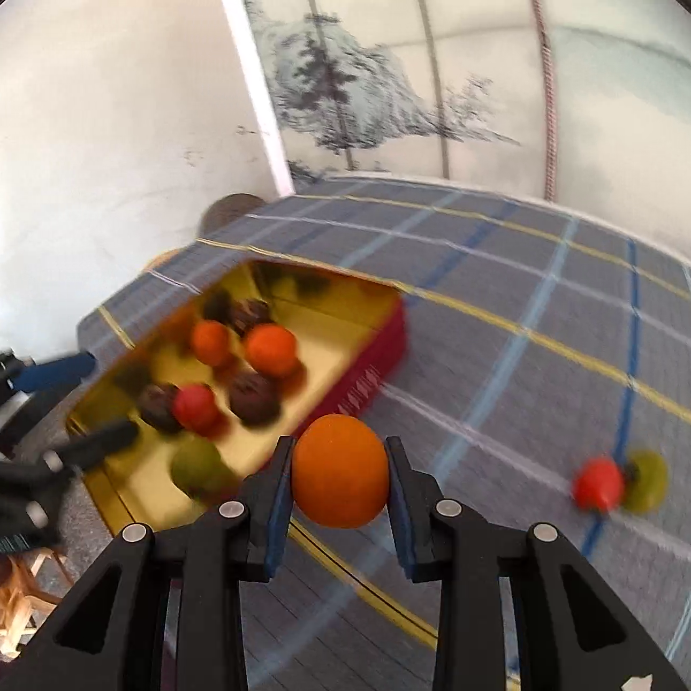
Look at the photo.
### Identify the one closer to the camera: the orange fruit at (339, 468) or the yellow-green fruit at (199, 472). Answer in JSON.
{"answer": "orange fruit"}

### Tell me how wide the dark brown fruit at (253, 398) is. Report lengths in centimeters. Answer in JSON.
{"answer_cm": 3.5}

### Which is more close to camera, the dark brown fruit at (253, 398) or the tray at (345, 320)? Answer in JSON.
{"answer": "dark brown fruit"}

### What's the grasp width for the orange fruit at (339, 468)? Report lengths in centimeters. Answer in JSON.
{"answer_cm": 3.1}

